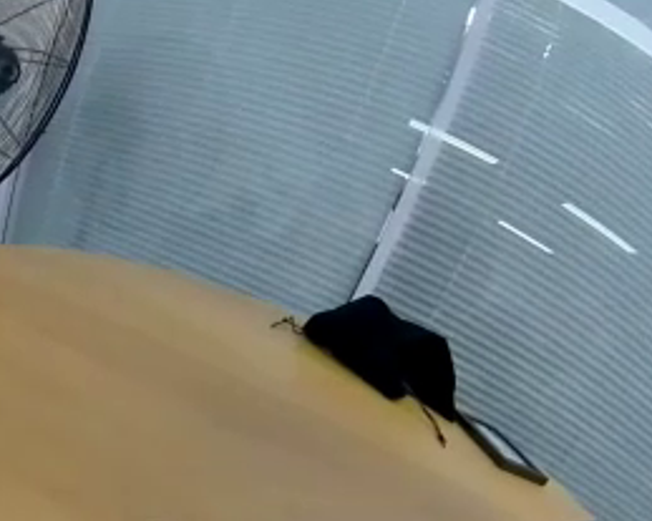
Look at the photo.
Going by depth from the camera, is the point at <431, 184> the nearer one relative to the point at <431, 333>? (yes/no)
no

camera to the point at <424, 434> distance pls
around 40.2 centimeters

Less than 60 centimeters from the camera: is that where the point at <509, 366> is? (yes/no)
no

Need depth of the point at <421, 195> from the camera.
around 91.9 centimeters

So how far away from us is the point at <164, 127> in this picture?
around 95.7 centimeters

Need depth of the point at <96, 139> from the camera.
around 96.7 centimeters

